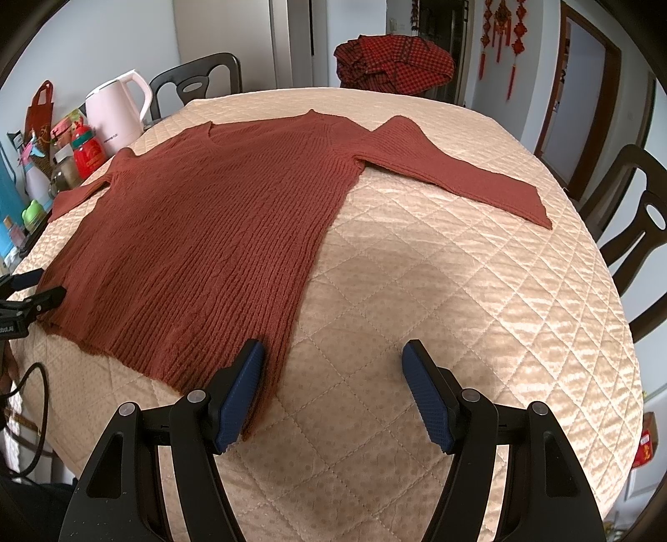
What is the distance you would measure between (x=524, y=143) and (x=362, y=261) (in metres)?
2.499

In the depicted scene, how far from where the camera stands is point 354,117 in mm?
354

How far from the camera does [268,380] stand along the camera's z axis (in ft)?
0.362

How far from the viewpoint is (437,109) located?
1.450 ft

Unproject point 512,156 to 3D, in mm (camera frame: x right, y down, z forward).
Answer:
(281, -189, 291)

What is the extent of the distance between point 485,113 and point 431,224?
3176mm

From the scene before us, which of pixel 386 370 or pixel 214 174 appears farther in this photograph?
pixel 214 174

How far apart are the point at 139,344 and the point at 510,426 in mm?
176

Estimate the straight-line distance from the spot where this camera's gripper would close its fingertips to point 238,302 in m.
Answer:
0.057

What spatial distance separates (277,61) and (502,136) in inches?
40.61

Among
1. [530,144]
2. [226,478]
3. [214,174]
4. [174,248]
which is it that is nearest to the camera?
[226,478]

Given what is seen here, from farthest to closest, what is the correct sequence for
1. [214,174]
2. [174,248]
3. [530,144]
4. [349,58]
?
1. [530,144]
2. [349,58]
3. [214,174]
4. [174,248]

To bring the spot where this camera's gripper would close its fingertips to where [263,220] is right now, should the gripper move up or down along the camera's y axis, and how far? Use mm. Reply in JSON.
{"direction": "up", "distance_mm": 78}

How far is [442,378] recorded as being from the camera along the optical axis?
3.24 inches

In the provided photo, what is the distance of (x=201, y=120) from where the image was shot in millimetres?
426

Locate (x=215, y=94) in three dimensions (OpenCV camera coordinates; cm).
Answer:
(-43.3, -69.1, 70.4)

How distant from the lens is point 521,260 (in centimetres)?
15.8

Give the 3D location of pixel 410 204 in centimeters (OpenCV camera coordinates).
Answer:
(6.4, -6.0, 19.6)

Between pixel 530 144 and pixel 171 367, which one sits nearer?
pixel 171 367

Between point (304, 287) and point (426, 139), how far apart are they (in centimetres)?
21.5

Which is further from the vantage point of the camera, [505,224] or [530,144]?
[530,144]

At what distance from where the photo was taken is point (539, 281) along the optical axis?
0.145 metres

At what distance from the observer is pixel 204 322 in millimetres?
124

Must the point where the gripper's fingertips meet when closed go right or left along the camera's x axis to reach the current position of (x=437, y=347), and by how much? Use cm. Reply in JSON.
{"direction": "right", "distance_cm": 5.4}

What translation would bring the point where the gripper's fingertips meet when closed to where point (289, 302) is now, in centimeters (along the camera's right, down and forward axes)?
(-2.4, -2.4, 0.7)

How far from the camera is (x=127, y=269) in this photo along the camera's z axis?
0.151m

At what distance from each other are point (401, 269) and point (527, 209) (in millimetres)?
167
